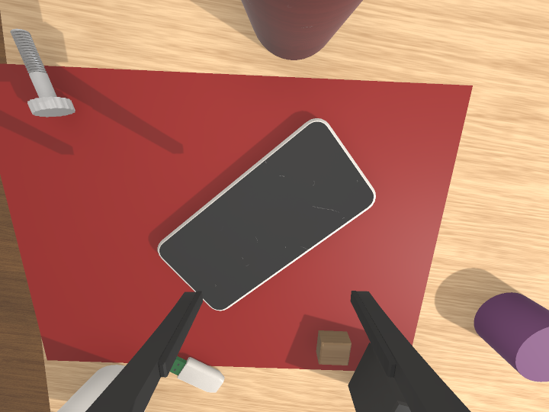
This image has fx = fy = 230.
Estimate the camera's range to the block located at x=333, y=348.
a: 7 cm b: 17 cm c: 11 cm d: 27 cm

b

Please report the distance between the lens and the bolt located at x=40, y=79.
a: 7 cm b: 13 cm

b

Find the distance between the plug located at x=197, y=374 and the camera.
a: 10 cm b: 5 cm c: 19 cm

c

